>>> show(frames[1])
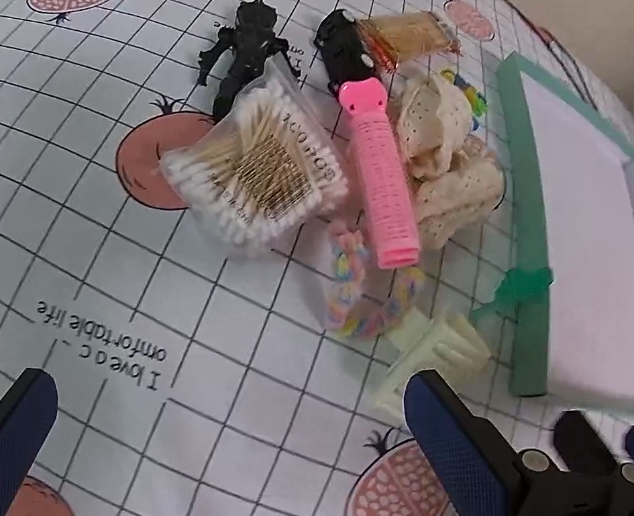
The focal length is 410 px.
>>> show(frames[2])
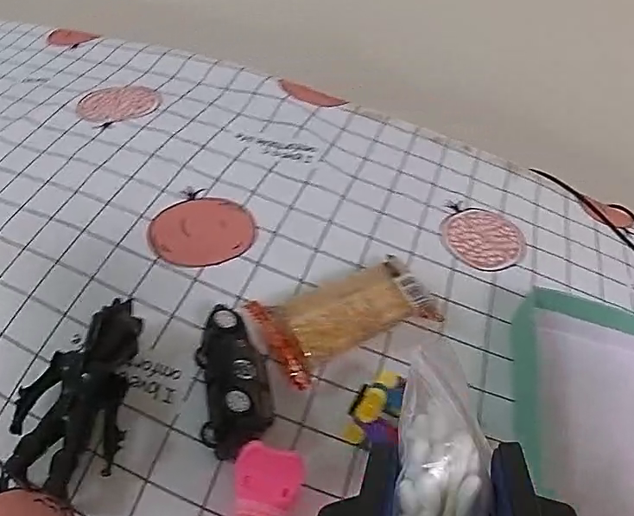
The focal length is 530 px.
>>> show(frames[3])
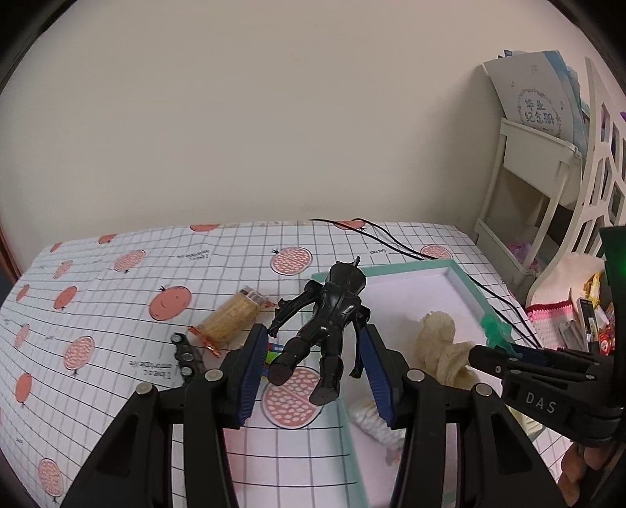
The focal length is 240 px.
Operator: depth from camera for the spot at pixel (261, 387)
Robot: 0.219 m
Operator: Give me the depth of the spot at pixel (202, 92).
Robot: 0.330 m
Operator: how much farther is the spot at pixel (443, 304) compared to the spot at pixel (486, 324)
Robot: 0.129 m
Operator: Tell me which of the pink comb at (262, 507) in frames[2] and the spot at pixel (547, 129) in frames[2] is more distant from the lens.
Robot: The spot at pixel (547, 129) in frames[2]
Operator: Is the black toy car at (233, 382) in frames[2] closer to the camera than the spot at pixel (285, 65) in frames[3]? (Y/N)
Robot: Y
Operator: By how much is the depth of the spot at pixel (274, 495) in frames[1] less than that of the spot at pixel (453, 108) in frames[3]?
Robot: 0.182 m
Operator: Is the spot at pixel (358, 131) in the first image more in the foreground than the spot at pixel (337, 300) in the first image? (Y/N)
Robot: N
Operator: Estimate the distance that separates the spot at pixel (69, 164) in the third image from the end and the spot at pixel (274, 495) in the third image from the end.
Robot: 0.196 m
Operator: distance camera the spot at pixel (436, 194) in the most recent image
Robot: 0.484 m
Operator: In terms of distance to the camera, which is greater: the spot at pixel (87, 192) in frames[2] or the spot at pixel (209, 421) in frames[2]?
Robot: The spot at pixel (87, 192) in frames[2]
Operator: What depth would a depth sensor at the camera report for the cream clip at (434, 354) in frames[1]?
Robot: 0.165 m
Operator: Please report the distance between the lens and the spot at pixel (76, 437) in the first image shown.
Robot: 0.146 m
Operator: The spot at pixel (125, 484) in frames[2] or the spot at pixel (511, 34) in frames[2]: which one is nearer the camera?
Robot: The spot at pixel (125, 484) in frames[2]
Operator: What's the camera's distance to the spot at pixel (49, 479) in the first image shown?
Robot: 0.135 m
